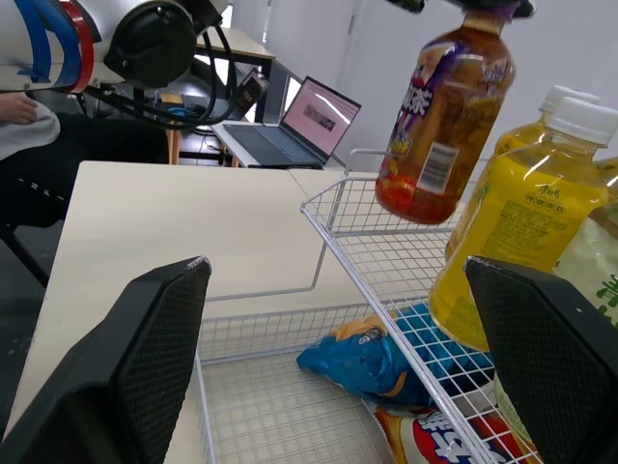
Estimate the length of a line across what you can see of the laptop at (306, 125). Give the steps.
Actual size ≈ 36.3 cm
Edges: (253, 157), (352, 100)
Size in pixels = √((352 - 253)² + (157 - 100)²) = 114 px
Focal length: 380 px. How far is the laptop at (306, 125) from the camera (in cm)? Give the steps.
Distance = focal length · actual size / size in pixels = 380 · 36.3 / 114 = 121.0 cm
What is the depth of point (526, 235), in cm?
19.2
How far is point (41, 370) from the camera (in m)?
0.314
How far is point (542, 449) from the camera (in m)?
0.072
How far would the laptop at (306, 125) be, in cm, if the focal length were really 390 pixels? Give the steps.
Distance = focal length · actual size / size in pixels = 390 · 36.3 / 114 = 124.2 cm
